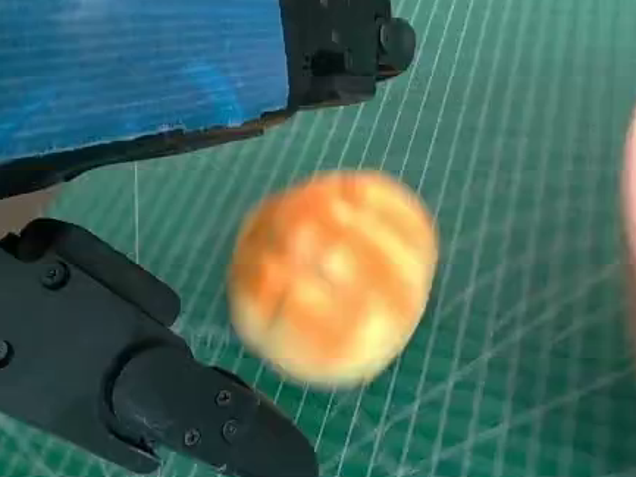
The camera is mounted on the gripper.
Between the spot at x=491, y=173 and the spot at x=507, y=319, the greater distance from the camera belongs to the spot at x=491, y=173.
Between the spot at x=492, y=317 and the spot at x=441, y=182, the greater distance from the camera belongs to the spot at x=441, y=182.
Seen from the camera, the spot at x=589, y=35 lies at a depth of 288 mm.
